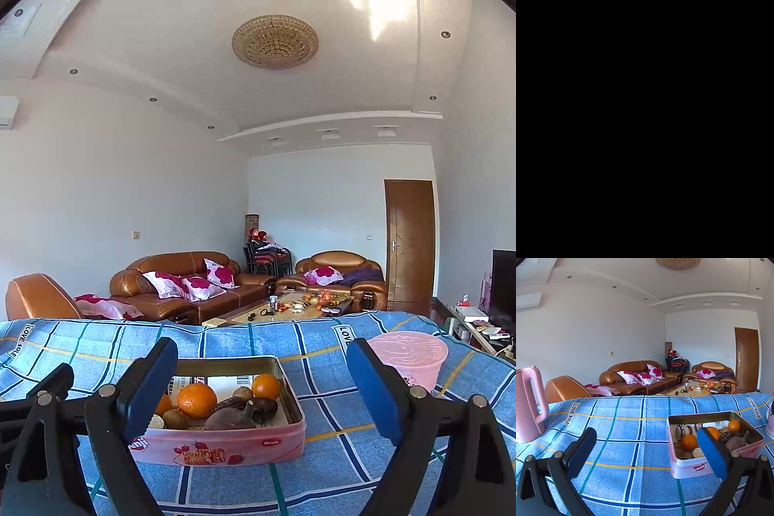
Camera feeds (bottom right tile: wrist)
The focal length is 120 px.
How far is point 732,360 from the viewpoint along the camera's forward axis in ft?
10.621

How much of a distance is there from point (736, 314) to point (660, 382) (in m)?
3.675

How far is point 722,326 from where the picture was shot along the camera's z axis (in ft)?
10.394

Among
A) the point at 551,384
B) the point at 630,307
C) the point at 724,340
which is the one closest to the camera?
the point at 551,384

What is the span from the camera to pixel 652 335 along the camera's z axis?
382.7 cm

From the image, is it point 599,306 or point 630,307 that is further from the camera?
point 630,307

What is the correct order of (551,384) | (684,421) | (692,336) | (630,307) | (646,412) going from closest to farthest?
1. (684,421)
2. (646,412)
3. (551,384)
4. (630,307)
5. (692,336)

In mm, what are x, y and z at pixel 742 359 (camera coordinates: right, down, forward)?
(3233, -983, 3024)

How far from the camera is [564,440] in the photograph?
0.796 ft

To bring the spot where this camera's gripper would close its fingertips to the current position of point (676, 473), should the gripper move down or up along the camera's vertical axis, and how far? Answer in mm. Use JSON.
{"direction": "down", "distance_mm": 95}

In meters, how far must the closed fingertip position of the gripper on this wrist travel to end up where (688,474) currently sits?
0.122

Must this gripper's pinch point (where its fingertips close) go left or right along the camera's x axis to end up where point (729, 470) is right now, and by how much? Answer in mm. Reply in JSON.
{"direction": "right", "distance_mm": 51}

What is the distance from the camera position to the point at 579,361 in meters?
2.128

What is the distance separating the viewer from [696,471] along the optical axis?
146mm

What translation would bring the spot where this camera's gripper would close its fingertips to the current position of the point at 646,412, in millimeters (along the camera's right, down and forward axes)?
(4, 31, 215)

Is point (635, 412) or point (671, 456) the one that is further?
point (635, 412)

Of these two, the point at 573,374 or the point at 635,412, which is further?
the point at 573,374

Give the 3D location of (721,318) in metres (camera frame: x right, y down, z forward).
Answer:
(2.634, -2.436, 3.093)

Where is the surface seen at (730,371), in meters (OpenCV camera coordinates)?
(2.572, -0.516, 3.001)

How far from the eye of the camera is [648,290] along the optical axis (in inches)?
101.95

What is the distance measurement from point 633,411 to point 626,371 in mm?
2175

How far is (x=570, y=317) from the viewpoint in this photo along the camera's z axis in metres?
1.787

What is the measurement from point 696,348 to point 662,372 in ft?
5.390

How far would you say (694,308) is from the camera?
3445 millimetres

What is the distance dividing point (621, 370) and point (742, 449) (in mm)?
2638

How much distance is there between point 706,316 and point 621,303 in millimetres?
2921

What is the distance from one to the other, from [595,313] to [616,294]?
952mm
